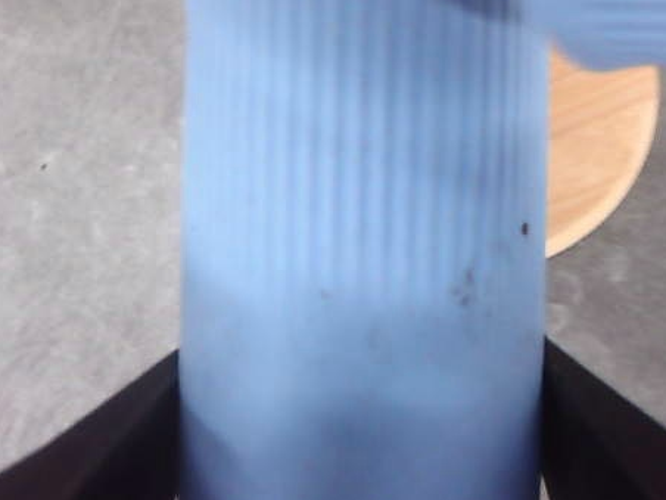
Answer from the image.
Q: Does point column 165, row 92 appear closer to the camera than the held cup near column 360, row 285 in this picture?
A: No.
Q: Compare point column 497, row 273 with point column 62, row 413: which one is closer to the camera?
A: Point column 497, row 273.
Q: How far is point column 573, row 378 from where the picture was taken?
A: 3.8 in.
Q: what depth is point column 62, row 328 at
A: 11.3 in.
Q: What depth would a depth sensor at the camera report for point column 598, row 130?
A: 9.7 in.
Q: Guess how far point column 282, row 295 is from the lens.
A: 3.4 in.
